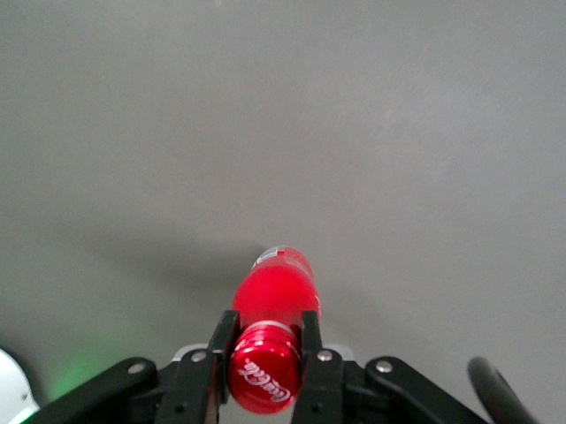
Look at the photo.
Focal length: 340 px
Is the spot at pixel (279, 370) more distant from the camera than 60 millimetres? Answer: yes
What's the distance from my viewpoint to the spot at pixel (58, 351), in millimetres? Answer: about 434 millimetres
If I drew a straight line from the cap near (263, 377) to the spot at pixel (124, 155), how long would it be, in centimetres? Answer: about 35.6 centimetres
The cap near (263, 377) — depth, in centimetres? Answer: about 11.9 centimetres
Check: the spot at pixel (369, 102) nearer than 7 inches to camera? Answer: no
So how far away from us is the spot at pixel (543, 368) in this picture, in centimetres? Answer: about 41.8 centimetres
